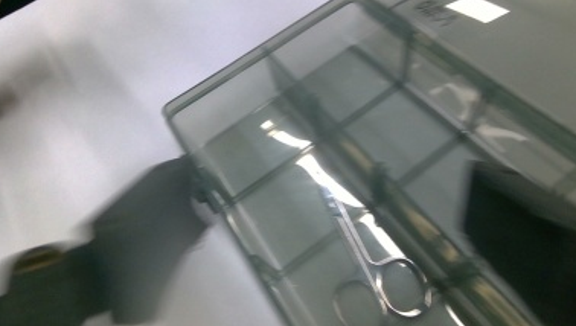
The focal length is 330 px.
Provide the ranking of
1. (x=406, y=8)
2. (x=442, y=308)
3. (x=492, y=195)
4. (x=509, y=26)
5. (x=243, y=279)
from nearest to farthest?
(x=492, y=195) → (x=442, y=308) → (x=243, y=279) → (x=509, y=26) → (x=406, y=8)

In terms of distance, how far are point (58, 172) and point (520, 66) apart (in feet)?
0.977

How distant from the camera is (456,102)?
171 millimetres

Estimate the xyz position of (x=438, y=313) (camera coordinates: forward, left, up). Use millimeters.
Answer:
(140, -64, -64)

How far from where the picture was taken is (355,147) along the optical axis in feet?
0.606

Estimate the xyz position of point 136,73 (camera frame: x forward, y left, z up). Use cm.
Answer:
(25.5, 11.6, 6.8)

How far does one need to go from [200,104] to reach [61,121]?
0.452 feet

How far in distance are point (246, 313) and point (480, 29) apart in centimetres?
21.5

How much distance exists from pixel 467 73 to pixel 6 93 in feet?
1.120

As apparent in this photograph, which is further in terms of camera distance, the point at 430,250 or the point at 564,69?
the point at 564,69

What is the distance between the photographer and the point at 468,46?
0.198 metres

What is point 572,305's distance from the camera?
6.3cm

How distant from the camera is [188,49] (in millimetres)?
255

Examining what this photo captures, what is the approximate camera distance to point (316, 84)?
0.210 metres

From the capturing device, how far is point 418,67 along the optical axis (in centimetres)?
18.0

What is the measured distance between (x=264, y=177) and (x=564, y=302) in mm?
145

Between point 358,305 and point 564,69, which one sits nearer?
point 358,305

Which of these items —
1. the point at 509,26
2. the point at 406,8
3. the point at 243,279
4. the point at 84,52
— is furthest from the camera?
the point at 84,52

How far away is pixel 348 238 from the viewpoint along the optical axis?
0.163 m

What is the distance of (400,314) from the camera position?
0.471 feet

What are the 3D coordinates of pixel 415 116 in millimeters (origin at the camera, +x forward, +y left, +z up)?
(185, -73, 27)

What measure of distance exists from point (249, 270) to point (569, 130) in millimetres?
175

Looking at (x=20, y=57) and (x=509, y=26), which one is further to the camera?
(x=20, y=57)
